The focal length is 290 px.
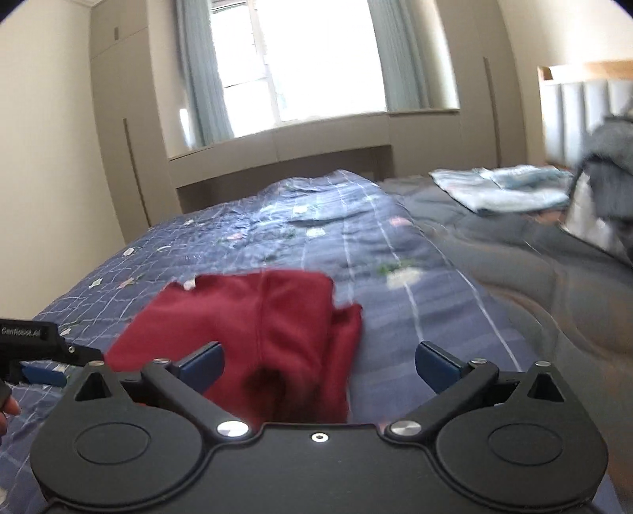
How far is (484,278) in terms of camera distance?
380mm

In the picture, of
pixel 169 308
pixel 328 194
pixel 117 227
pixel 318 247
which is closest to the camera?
pixel 169 308

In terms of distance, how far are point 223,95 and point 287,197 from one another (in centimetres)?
144.9

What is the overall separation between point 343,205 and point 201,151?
4.221 ft

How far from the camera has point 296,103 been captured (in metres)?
2.031

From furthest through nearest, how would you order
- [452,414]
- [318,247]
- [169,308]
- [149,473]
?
[318,247]
[169,308]
[452,414]
[149,473]

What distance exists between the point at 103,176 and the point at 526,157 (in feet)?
9.674

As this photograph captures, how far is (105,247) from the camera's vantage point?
157.7cm

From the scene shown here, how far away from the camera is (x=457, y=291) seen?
29.0 centimetres

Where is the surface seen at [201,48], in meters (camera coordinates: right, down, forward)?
(-0.897, -1.695, 1.618)

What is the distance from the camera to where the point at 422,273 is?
0.350 metres

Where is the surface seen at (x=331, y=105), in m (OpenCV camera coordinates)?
(0.082, -1.275, 2.004)

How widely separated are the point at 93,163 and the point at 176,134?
24.91 inches

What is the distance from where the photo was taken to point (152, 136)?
1.515 meters

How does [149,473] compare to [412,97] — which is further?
[412,97]

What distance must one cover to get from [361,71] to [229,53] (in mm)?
1092

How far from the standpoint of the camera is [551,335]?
0.243m

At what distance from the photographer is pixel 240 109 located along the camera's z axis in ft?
6.694

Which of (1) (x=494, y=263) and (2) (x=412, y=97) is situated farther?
(2) (x=412, y=97)

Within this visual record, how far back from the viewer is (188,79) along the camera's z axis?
171.8 centimetres

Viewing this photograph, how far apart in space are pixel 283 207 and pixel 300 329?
693mm

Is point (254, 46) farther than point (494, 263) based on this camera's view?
Yes

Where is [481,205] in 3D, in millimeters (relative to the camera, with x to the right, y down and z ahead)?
(395, -165, 637)
